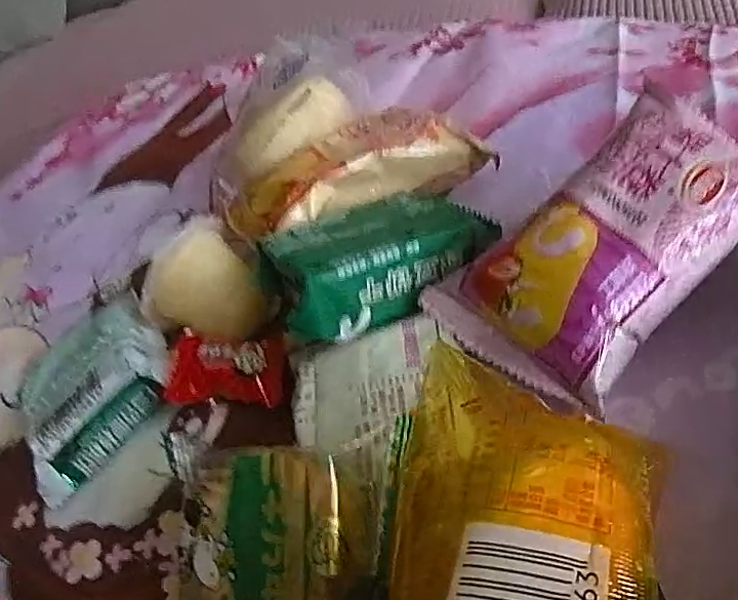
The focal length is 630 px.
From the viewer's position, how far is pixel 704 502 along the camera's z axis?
137 millimetres

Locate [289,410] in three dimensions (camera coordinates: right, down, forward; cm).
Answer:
(-2.6, 3.5, 20.2)

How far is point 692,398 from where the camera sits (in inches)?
6.20

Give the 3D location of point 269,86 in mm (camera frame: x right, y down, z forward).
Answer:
(-43, -87, 245)

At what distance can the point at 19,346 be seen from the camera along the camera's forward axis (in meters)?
0.279

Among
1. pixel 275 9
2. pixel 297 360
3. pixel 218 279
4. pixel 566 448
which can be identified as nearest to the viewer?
pixel 566 448

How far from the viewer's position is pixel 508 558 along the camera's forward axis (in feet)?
0.303

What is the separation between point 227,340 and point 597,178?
131 mm

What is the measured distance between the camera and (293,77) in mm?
233

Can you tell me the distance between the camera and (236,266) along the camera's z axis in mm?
231

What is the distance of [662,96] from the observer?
17.9cm

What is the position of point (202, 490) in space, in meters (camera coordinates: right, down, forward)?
(-0.045, 0.048, 0.156)

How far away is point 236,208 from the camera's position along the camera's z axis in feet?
0.811

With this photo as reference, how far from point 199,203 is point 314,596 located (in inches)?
8.48

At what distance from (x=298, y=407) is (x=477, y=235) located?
79 mm

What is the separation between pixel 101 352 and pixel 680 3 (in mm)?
400

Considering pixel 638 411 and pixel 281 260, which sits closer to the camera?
pixel 638 411

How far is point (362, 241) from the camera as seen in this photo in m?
0.194

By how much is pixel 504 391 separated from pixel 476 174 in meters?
0.149

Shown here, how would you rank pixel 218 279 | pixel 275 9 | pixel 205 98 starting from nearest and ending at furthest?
pixel 218 279
pixel 205 98
pixel 275 9

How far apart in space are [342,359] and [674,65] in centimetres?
23.4

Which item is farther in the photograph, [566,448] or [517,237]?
[517,237]
